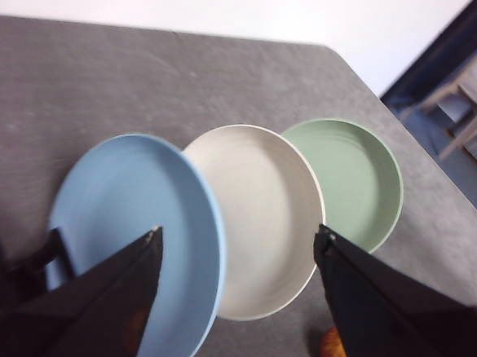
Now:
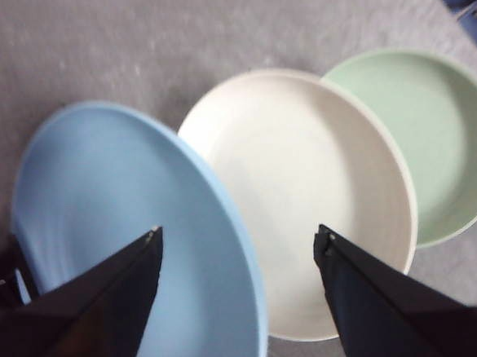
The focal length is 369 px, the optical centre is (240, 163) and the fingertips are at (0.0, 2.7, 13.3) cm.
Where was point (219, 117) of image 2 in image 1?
[201, 158]
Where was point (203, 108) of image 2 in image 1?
[189, 152]
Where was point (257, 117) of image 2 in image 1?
[227, 157]
